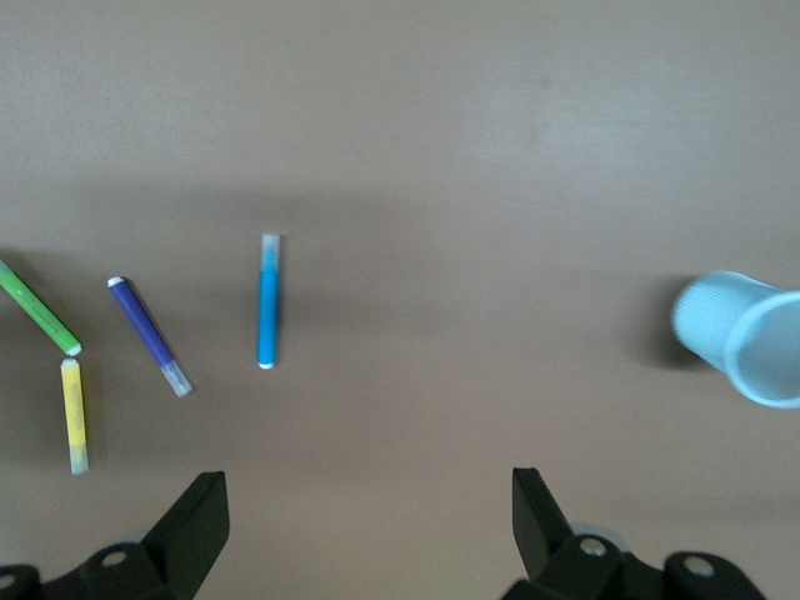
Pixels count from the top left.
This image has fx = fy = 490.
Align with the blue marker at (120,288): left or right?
Left, as far as I can tell.
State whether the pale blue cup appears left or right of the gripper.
Right, judging by the image.
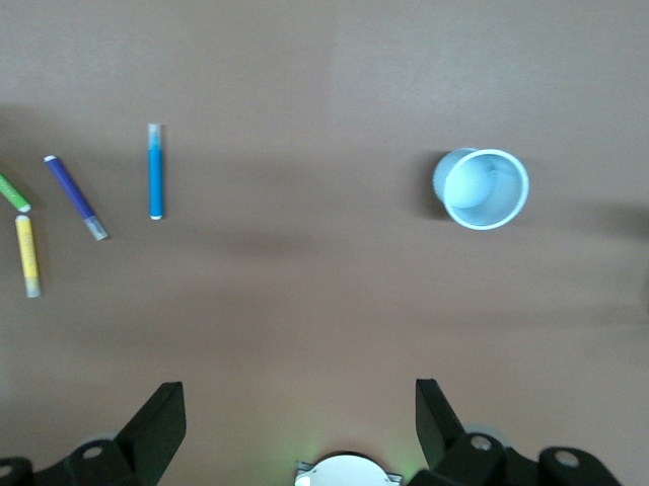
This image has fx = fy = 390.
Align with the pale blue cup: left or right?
Right, as far as I can tell.
